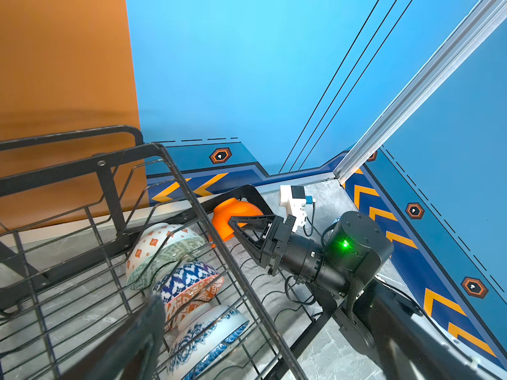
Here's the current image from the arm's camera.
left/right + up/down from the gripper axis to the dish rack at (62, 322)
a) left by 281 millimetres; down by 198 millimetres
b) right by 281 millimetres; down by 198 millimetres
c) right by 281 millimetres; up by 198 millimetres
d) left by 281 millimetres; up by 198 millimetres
a) left by 281 millimetres; down by 198 millimetres

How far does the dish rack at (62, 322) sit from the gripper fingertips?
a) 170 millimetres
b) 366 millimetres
b) 366 millimetres

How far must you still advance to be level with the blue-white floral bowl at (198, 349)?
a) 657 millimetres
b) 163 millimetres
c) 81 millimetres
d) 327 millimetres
c) 81 millimetres

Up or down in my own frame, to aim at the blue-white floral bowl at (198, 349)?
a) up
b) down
b) down

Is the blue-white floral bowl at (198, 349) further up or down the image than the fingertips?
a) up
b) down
b) down

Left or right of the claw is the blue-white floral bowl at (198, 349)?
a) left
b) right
a) left

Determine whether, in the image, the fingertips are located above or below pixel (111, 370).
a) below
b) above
b) above

